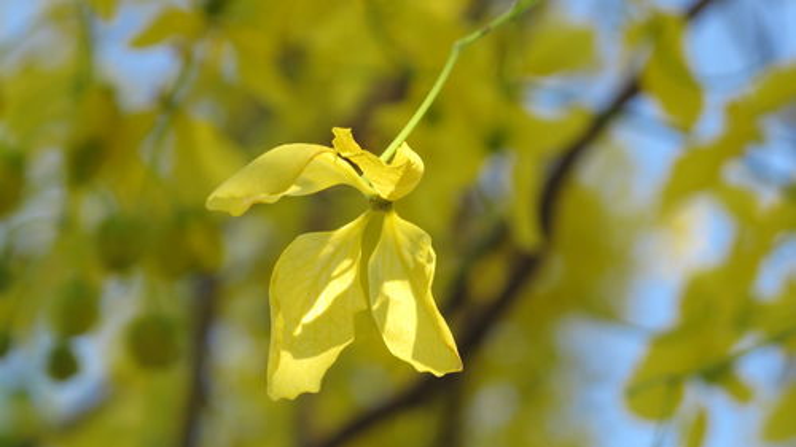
Q1. Whats the length of the flower petal at (314, 307)
A1. 34 millimeters.

Q2. In the real world, how wide is the flower petal at (314, 307)?
A2. 15 millimeters.

Q3. How much distance separates the camera from the flower petal at (314, 307)?
A3. 336 millimeters.

